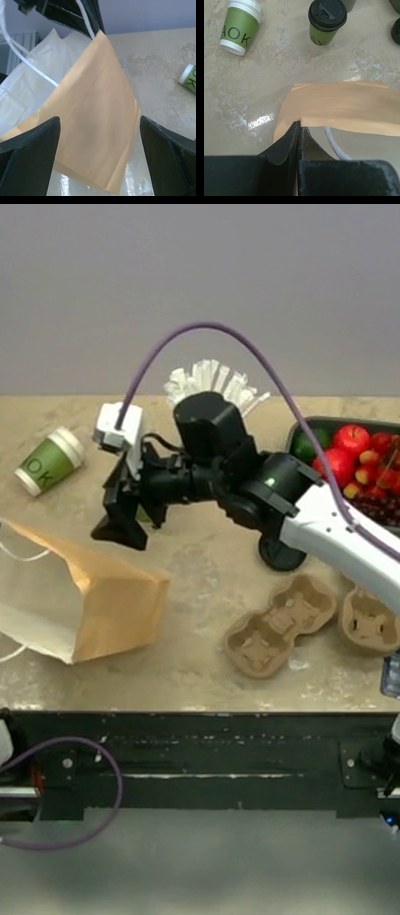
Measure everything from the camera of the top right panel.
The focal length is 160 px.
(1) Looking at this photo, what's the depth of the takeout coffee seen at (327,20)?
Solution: ~353 millimetres
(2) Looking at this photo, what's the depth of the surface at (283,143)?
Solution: ~93 millimetres
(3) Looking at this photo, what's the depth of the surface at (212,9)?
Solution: ~474 millimetres
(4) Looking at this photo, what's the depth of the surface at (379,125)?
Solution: ~130 millimetres
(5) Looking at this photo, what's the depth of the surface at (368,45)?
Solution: ~480 millimetres
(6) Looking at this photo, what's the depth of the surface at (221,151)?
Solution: ~404 millimetres
